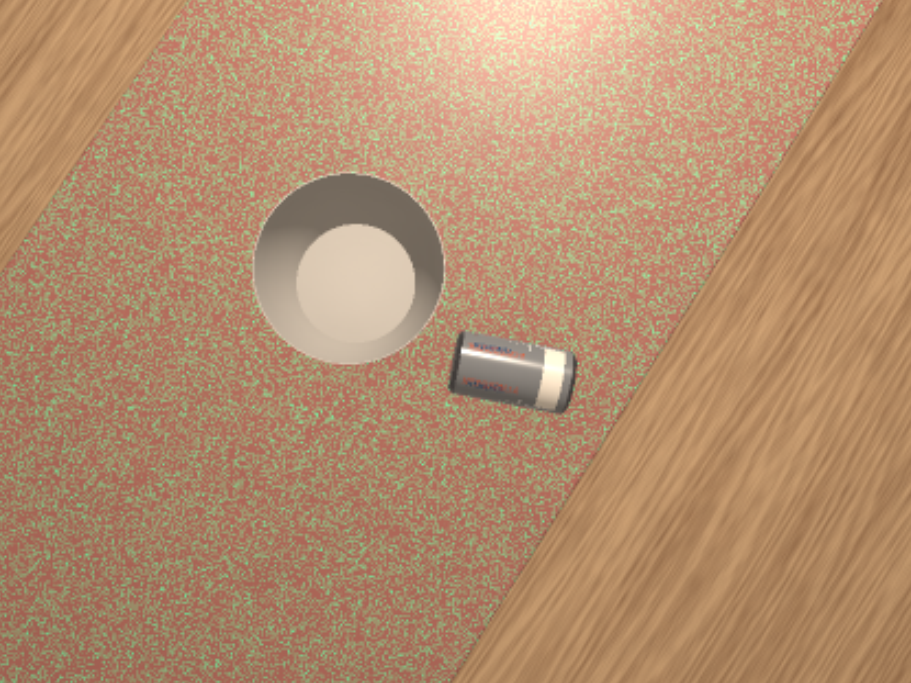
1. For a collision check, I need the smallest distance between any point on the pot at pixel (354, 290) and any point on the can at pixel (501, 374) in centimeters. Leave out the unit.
4.0
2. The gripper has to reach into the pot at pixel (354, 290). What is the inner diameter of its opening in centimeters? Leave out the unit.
17.8
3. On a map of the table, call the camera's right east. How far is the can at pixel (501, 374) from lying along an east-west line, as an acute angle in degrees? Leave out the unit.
11
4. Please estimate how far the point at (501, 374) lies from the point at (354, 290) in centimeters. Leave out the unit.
18.6
